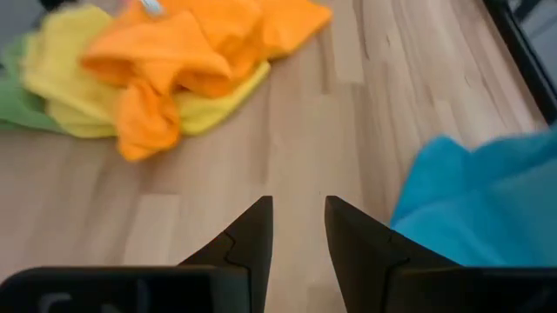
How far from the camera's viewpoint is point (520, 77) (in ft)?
1.418

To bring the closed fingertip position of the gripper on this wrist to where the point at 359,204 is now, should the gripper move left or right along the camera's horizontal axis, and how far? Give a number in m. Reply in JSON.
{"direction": "right", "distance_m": 0.081}

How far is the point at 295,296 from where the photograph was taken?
0.268 meters

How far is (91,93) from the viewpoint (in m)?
0.307

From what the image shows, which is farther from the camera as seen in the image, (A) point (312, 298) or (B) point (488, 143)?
(B) point (488, 143)

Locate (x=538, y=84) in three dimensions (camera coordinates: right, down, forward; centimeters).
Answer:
(38.3, -10.7, 41.0)

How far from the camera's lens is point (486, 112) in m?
0.394

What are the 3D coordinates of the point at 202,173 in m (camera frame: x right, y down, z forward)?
(-0.084, 0.018, 0.321)

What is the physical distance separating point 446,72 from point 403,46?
3.02 inches

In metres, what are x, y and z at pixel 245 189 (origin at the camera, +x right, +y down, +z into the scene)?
(-0.034, 0.035, 0.316)

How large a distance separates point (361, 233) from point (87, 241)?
0.981ft

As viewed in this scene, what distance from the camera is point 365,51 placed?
1.434ft

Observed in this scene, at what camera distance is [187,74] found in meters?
0.321

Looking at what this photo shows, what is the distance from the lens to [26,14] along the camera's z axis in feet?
1.394

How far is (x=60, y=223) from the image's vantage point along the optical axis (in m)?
0.284

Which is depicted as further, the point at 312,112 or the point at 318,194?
the point at 312,112

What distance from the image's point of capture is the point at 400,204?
319 mm

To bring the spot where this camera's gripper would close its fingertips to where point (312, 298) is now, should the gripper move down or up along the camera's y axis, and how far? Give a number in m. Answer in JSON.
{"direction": "down", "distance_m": 0.115}

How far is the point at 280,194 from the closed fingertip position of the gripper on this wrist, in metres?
0.208

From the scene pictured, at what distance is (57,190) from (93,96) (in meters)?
0.108

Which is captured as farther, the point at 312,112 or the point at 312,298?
the point at 312,112

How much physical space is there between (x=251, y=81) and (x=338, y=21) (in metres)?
0.207

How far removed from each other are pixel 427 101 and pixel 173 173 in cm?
35.2

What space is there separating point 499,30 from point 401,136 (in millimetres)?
317

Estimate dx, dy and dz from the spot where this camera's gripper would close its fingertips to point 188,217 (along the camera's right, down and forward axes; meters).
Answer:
(-0.103, 0.044, 0.187)

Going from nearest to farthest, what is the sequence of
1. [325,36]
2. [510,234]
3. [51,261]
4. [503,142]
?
[51,261] < [510,234] < [503,142] < [325,36]

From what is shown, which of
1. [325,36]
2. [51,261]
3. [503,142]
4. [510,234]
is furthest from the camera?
[325,36]
